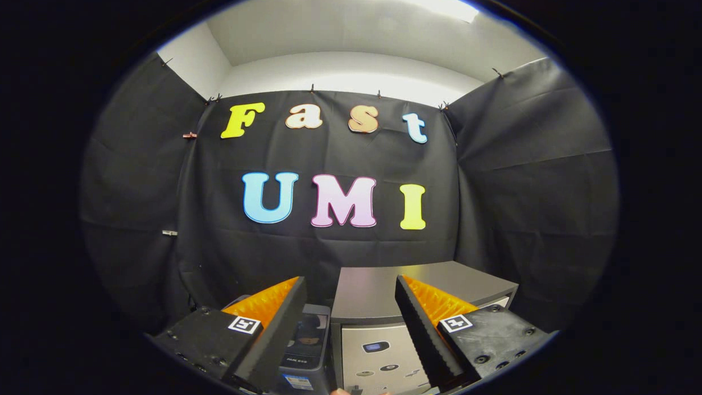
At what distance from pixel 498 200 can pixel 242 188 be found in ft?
4.72

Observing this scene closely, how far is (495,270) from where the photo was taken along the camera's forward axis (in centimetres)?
71.9

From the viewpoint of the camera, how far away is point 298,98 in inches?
44.48

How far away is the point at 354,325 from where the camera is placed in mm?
223

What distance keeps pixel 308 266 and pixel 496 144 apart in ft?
4.32

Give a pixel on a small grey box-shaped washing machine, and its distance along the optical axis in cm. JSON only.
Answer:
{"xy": [376, 292], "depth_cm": 33.0}

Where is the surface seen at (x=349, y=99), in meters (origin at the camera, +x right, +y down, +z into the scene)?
(-0.016, -0.819, 1.181)

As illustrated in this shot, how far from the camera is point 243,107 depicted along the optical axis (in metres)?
1.05

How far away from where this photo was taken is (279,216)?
948 mm

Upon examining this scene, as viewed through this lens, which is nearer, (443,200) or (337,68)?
(443,200)

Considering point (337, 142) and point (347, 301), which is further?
point (337, 142)

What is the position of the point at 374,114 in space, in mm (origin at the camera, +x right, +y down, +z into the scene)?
(158, -666, 1171)

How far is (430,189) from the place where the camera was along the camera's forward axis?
1088mm

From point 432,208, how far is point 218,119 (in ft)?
5.40

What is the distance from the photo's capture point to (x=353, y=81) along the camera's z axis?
4.061 ft

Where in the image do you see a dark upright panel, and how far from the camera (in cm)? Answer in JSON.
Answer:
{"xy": [310, 340], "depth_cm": 42.4}

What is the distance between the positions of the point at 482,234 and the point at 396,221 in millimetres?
541

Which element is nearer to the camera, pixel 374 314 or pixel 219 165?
pixel 374 314

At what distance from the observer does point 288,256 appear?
911mm
